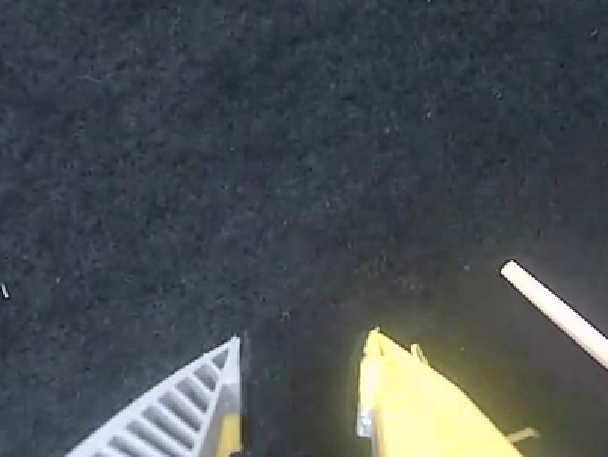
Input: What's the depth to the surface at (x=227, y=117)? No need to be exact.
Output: 18 cm
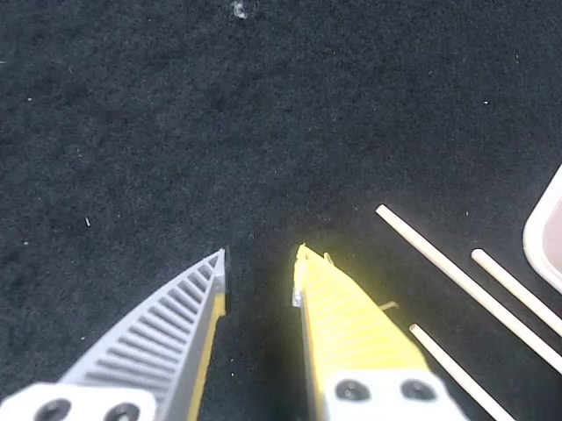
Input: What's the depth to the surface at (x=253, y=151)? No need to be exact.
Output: 18 cm
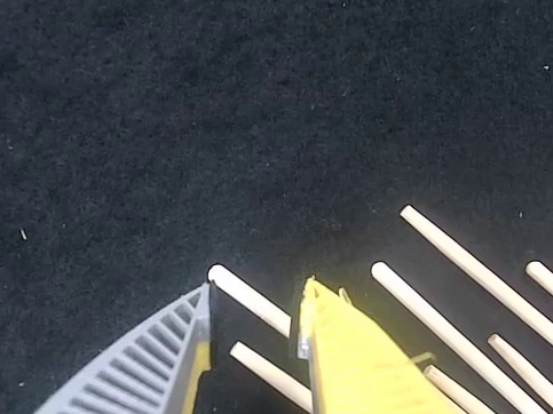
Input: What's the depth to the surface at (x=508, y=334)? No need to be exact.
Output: 17 cm
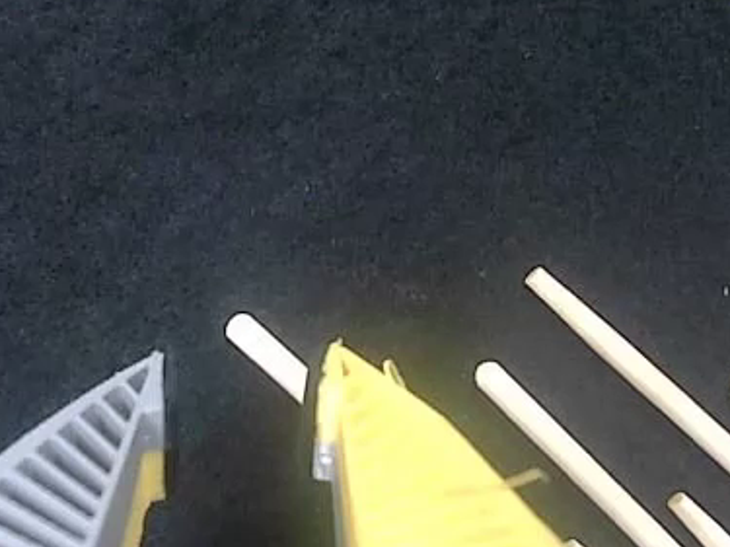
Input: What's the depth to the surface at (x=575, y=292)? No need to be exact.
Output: 19 cm
